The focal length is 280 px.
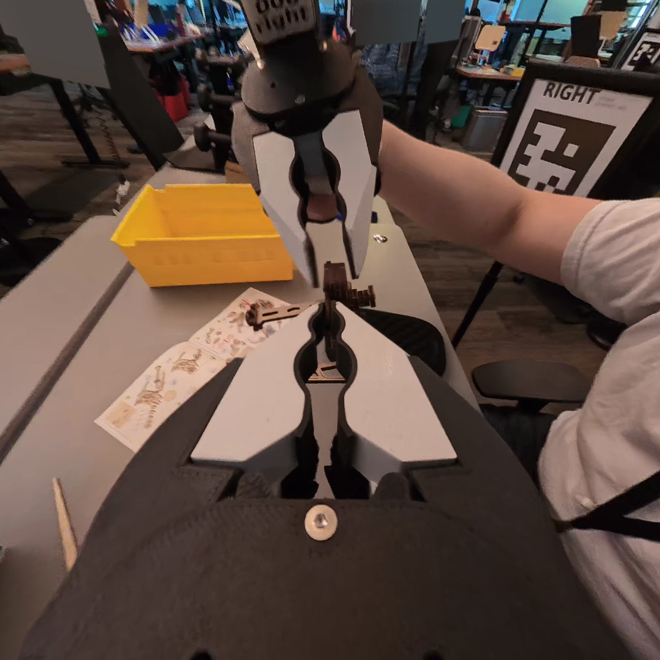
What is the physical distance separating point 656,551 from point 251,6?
52.1 centimetres

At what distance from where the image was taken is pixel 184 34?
3.868 metres

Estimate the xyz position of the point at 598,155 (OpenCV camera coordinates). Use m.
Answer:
(0.488, -0.318, 0.504)

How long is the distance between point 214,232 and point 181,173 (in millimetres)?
490

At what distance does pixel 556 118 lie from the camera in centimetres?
53.1

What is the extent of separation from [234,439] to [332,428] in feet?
0.994

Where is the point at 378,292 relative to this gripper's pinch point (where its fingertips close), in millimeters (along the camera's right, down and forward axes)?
(95, -60, 386)

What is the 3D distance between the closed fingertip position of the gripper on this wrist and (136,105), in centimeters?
129.0

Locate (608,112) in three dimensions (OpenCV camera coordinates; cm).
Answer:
(47.4, -37.0, 47.1)

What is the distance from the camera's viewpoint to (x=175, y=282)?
50.9 centimetres

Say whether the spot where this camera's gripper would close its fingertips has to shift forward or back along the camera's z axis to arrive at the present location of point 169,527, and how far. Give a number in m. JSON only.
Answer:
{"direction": "back", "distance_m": 0.103}

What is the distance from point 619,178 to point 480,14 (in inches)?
233.55

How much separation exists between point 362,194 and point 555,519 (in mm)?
486

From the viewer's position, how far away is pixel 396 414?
0.246 ft

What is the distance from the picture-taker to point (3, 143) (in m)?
2.875

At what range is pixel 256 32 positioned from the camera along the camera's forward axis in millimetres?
167

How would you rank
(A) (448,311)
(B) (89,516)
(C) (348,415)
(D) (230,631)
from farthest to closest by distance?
(A) (448,311)
(B) (89,516)
(C) (348,415)
(D) (230,631)

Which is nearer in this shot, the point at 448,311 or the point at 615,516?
the point at 615,516

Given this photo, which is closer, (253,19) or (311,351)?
(311,351)

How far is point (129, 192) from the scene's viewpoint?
231.2 centimetres

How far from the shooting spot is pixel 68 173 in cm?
245.4

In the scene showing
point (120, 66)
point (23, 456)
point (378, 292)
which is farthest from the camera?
point (120, 66)

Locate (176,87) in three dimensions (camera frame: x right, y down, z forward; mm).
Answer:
(-2037, -3211, 3667)

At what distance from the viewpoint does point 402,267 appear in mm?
600

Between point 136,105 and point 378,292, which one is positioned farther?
point 136,105

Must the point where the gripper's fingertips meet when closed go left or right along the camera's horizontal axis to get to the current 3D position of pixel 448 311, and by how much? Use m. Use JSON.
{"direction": "right", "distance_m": 0.674}

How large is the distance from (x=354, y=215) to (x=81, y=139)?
3.520 meters
